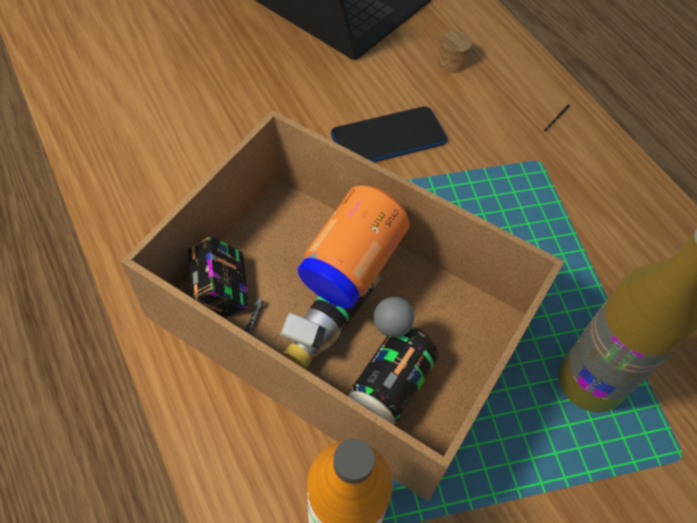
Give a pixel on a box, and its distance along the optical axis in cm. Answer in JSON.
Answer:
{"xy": [218, 276], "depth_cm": 76.0}

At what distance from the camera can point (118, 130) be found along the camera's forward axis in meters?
0.956

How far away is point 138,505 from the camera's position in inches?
55.74

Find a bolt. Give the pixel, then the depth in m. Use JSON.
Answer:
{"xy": [254, 315], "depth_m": 0.795}

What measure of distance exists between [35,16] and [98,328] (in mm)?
780

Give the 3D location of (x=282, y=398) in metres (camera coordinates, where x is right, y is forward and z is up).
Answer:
(-0.070, 0.729, -0.146)

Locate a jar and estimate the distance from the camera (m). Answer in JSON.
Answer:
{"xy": [354, 246], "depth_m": 0.712}

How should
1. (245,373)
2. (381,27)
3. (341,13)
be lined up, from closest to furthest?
(245,373)
(341,13)
(381,27)

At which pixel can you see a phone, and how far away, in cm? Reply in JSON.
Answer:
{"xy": [391, 134], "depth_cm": 96.1}

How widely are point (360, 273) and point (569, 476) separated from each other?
0.307 metres

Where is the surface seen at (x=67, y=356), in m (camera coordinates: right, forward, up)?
(-0.649, 1.585, -0.220)

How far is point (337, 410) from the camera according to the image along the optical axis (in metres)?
0.656

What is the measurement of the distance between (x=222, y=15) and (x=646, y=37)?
171.1 centimetres

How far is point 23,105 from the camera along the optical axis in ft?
6.554

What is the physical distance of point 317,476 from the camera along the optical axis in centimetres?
54.6

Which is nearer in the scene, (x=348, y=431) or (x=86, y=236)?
(x=348, y=431)

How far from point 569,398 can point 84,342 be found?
1205mm

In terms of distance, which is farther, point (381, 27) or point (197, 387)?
point (381, 27)

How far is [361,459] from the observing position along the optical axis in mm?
504

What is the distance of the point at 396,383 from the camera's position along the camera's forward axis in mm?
704

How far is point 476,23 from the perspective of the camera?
3.641 feet
